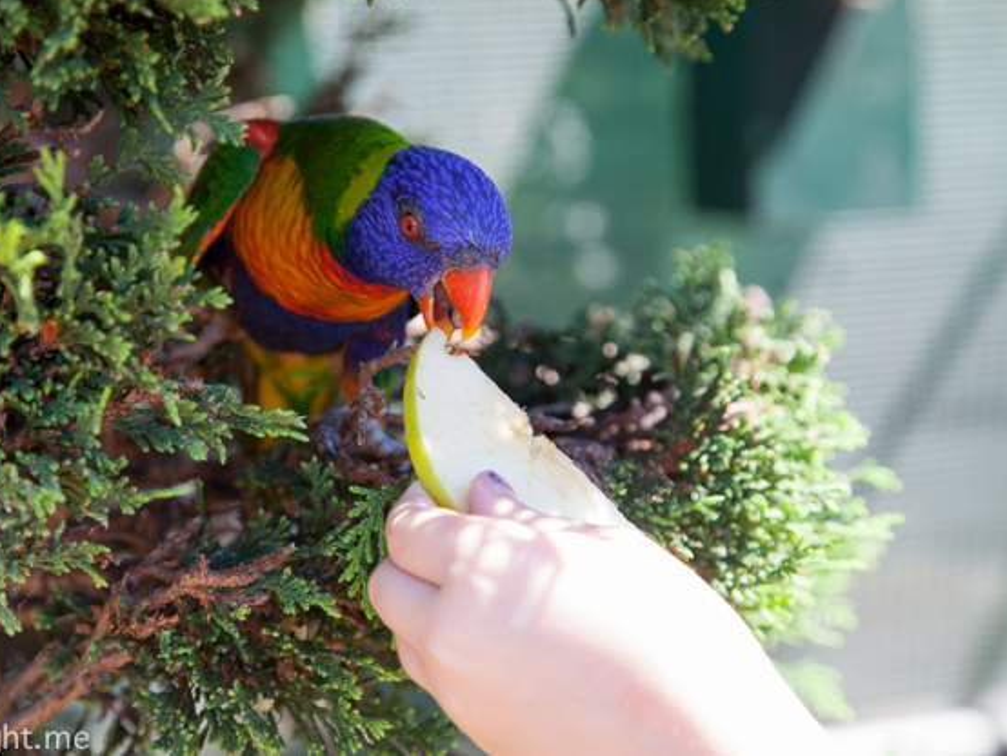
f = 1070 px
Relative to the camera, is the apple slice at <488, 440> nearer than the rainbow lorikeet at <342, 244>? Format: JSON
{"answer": true}
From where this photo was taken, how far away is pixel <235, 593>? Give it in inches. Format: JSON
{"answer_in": 9.0}
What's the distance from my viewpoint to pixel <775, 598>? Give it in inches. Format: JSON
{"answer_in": 10.1}
